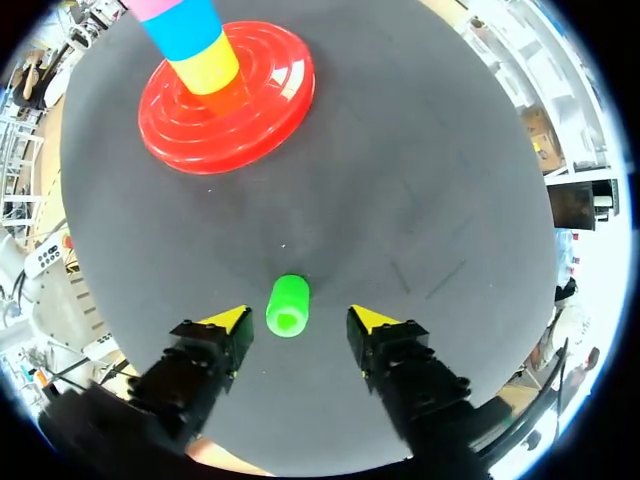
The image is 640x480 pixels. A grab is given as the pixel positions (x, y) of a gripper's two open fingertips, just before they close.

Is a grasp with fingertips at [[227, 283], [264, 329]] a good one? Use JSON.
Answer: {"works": false, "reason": "slips"}

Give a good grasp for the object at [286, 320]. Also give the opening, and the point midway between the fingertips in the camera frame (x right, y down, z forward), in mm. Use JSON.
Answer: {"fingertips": [[257, 293], [323, 303]], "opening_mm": 47, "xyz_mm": [-12, 46, 141]}

